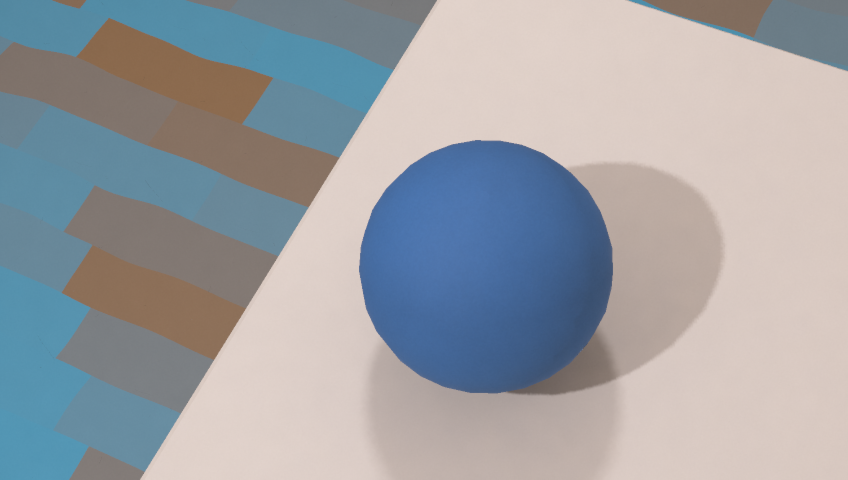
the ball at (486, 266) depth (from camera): 37 centimeters
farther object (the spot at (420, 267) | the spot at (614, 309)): the spot at (614, 309)
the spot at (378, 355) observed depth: 43 centimeters
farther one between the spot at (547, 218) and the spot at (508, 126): the spot at (508, 126)
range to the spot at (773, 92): 47 centimeters
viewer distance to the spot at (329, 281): 44 centimeters
